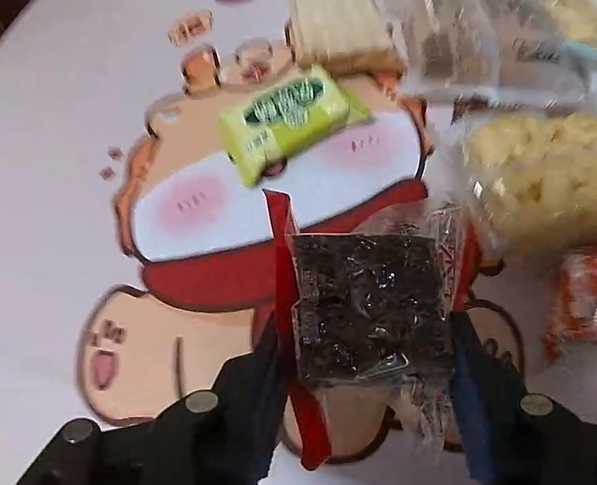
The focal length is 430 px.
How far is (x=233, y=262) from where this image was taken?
201 mm

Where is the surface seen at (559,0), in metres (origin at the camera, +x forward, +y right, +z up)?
(0.204, 0.163, 0.155)

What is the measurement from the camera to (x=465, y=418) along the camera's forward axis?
8.5 cm

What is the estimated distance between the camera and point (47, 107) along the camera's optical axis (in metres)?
0.284

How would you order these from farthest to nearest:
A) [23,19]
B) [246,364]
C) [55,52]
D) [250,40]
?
[23,19] > [55,52] > [250,40] > [246,364]

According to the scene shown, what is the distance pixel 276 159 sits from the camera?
0.696ft

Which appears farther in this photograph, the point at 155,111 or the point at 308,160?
the point at 155,111

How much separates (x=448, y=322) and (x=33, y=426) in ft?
0.687

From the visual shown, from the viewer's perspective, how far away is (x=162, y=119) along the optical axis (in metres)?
0.251

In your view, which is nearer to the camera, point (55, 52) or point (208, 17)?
point (208, 17)

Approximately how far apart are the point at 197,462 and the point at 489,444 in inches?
2.08

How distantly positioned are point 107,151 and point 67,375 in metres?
0.137

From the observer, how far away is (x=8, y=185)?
0.836ft

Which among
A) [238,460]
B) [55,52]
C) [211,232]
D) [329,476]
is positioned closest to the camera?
[238,460]

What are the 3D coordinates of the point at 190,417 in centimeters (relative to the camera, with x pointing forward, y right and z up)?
(7.8, -2.2, -3.4)

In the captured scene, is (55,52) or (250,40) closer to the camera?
(250,40)

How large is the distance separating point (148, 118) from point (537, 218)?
22.8 cm

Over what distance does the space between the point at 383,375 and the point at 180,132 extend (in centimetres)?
19.6

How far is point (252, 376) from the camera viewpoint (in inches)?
3.62

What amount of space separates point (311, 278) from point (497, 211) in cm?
9.3

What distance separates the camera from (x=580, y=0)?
0.206 metres

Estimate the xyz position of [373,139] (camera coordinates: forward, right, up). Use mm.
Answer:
(220, 39, 54)

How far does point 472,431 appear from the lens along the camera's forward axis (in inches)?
3.07
